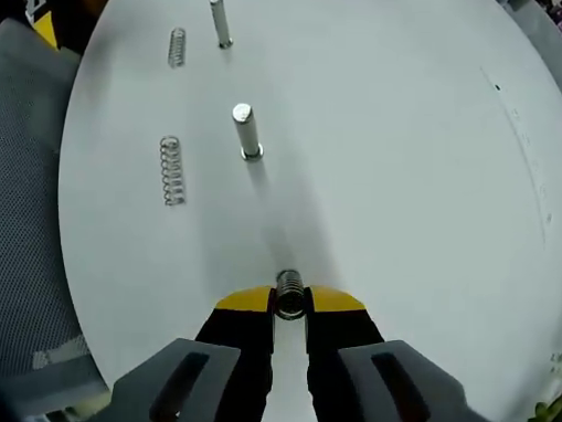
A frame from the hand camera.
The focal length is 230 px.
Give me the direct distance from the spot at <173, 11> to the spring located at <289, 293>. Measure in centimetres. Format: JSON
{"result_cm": 34.6}

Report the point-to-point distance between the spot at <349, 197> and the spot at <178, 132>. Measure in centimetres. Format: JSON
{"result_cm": 14.7}

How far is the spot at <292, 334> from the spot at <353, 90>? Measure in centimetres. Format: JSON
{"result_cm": 20.7}

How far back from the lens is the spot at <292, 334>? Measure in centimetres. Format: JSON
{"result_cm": 15.3}

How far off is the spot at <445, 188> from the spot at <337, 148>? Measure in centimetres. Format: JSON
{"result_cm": 10.8}

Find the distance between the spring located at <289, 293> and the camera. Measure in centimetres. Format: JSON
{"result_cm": 12.0}

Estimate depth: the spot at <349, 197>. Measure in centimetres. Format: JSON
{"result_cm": 16.8}

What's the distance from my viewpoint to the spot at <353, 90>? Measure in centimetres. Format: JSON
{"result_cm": 18.2}

